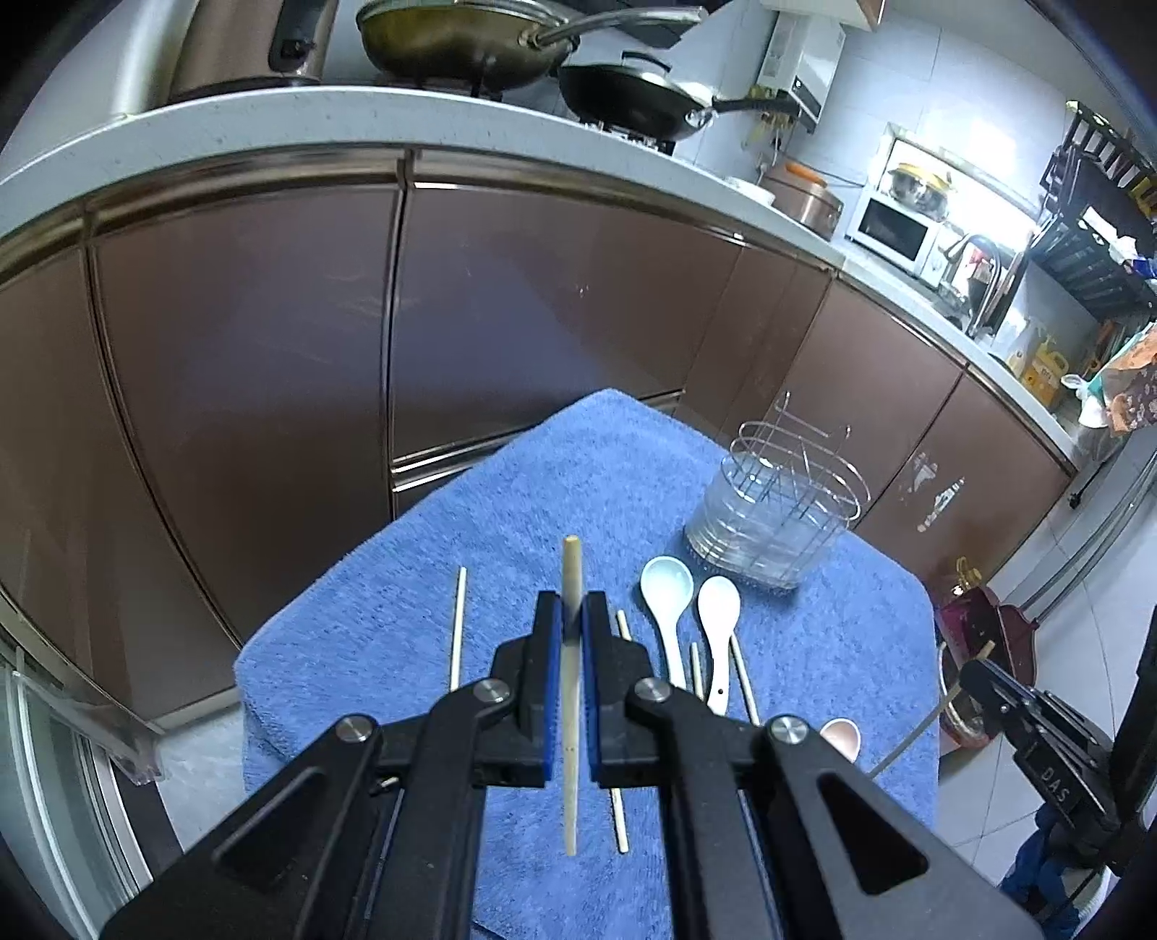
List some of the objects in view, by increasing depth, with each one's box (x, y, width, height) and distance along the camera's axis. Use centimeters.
- metal wire utensil basket: [685, 393, 184, 197], 35.7 cm
- white slotted spoon: [697, 576, 43, 139], 37.8 cm
- white microwave: [848, 188, 94, 89], 108.1 cm

